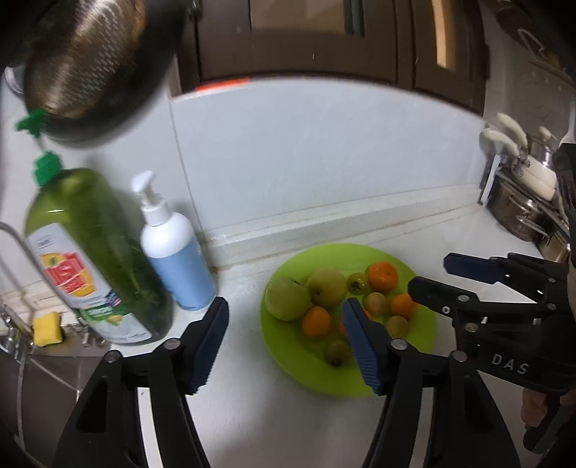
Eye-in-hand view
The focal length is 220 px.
- Check the photo: how much farther is the surface at (350, 273) than the surface at (281, 304) in inches?
= 3.1
- What distance is the surface at (136, 279) from the camera at in inches?
= 7.6
- The surface at (407, 214) is how far from the surface at (281, 304) in inches?
= 12.8
- Which one is closer up, the surface at (211, 112) or the surface at (407, 214)?
= surface at (211, 112)
- Estimate the real-world distance between the surface at (273, 332) and the surface at (163, 158). (Unit: inches)
= 9.4
- depth from camera for the surface at (273, 332)
(Unit: inches)
= 9.1
